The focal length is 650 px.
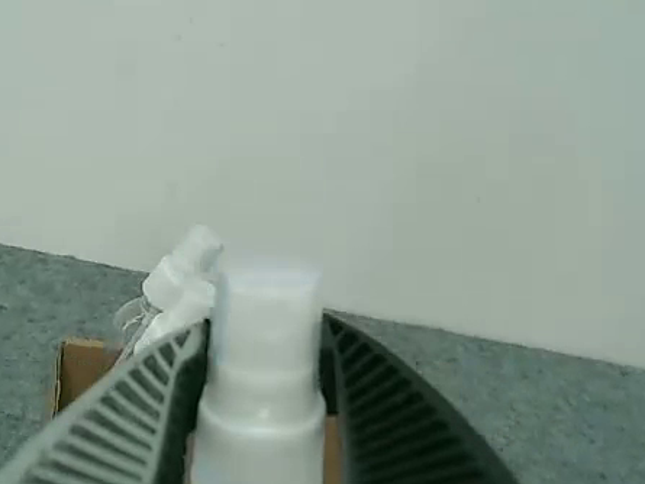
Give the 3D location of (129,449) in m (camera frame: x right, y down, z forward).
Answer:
(-0.026, 0.028, 0.089)

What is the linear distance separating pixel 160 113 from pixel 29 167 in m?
0.104

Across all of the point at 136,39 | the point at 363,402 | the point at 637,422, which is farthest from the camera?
the point at 637,422

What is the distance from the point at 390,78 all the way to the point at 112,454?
16.19 inches

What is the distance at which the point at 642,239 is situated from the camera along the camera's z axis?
58.1cm

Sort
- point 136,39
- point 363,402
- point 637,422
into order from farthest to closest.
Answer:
point 637,422 > point 136,39 > point 363,402

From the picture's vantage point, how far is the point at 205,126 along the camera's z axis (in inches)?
18.40

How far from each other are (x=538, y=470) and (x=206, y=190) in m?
0.308

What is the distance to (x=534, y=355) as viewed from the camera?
582 millimetres

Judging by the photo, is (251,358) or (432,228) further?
(432,228)

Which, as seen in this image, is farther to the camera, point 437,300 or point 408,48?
point 437,300

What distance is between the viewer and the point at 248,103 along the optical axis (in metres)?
0.462

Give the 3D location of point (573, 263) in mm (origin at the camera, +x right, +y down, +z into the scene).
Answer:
(220, 18, 585)

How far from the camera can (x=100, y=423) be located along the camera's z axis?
0.093 m

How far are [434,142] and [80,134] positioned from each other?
0.260m

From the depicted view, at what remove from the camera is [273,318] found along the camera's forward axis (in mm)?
115

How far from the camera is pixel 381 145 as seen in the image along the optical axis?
496mm

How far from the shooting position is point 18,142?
1.495 ft

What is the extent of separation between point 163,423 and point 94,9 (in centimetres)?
38.2

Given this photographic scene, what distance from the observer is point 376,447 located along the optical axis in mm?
93

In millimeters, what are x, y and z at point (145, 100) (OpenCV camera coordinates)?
(-123, -99, 451)

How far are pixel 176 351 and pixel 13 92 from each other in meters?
0.389
